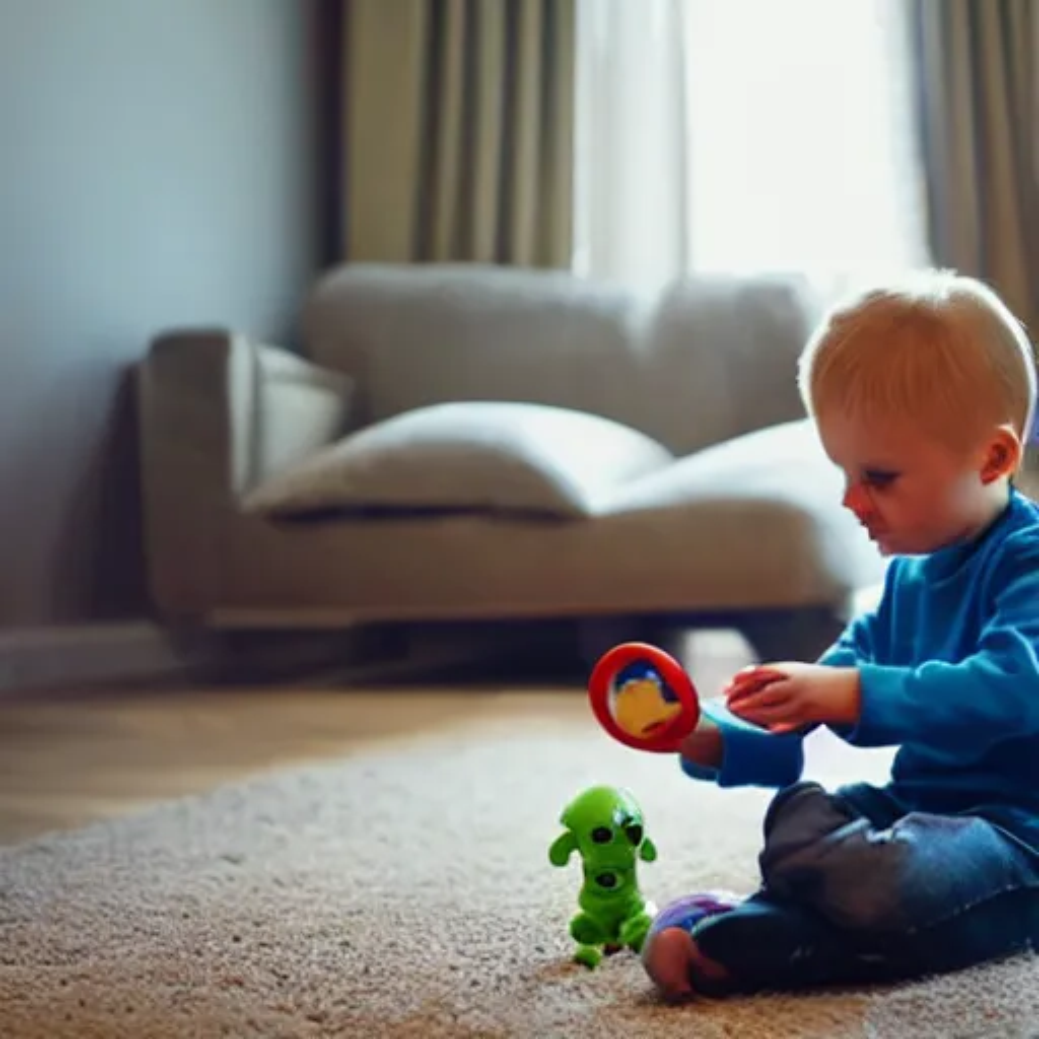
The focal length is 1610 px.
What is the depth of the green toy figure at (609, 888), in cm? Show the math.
Opposite edges: (594, 785), (637, 952)
Physical span ≈ 10.8 cm
Apparent span = √((637 - 594)² + (952 - 785)²) = 172 px
Distance from the camera = focal length × physical span / apparent span = 1610 × 10.8 / 172 = 101.1 cm
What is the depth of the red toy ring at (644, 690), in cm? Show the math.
Opposite edges: (588, 695), (698, 695)
Physical span ≈ 6.4 cm
Apparent span = 698 - 588 = 110 px
Distance from the camera = focal length × physical span / apparent span = 1610 × 6.4 / 110 = 93.7 cm
